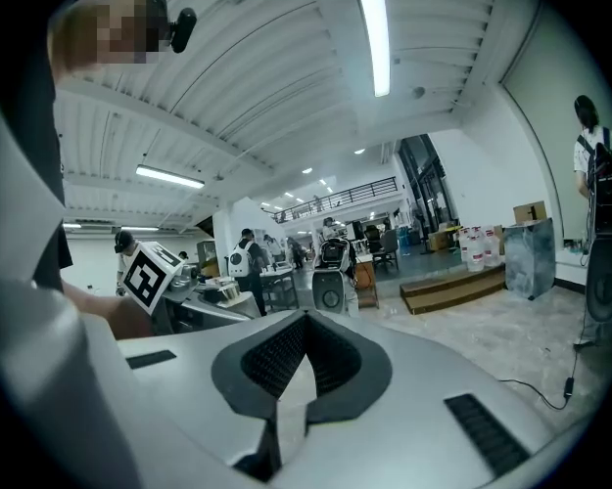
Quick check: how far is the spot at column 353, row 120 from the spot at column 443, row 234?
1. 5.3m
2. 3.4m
2
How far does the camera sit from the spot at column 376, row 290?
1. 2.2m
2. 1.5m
1
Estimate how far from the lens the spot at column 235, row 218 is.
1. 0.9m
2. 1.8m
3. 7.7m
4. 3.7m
4
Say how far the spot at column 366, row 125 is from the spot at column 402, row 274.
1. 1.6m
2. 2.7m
2
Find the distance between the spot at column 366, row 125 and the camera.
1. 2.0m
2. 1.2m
1
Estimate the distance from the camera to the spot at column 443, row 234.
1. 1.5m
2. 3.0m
2
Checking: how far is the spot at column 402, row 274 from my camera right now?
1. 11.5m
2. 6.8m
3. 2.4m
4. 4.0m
3
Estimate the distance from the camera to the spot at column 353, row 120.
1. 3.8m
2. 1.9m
2
